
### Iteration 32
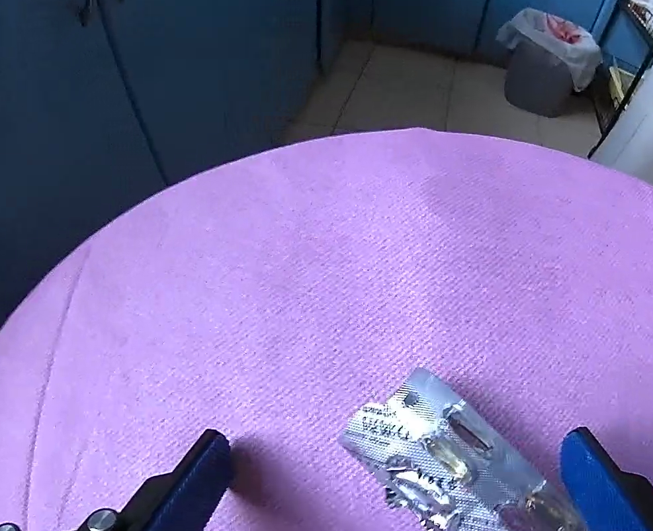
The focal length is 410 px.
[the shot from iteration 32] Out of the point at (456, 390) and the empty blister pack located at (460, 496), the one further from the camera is the point at (456, 390).
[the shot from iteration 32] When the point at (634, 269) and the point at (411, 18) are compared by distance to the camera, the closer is the point at (634, 269).

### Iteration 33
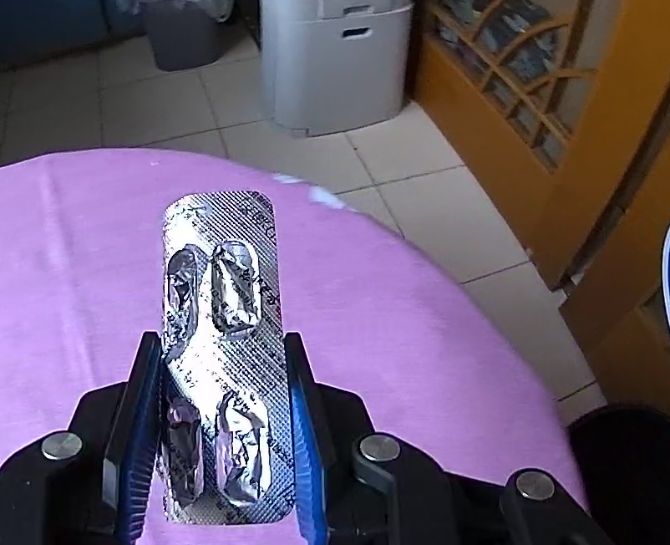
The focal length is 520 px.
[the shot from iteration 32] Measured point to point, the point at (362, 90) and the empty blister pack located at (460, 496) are 1258mm apart.
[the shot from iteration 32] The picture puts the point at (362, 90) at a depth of 1187mm.
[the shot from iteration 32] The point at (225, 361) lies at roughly 125mm from the camera.
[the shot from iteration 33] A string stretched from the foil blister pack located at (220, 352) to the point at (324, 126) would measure 1172mm.
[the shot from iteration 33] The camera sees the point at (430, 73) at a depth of 1199mm.
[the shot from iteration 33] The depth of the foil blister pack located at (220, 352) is 102mm.
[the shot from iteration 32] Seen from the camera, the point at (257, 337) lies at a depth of 129mm.
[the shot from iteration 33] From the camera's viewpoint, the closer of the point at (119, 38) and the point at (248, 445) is the point at (248, 445).
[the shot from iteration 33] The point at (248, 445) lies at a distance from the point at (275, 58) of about 1110mm.
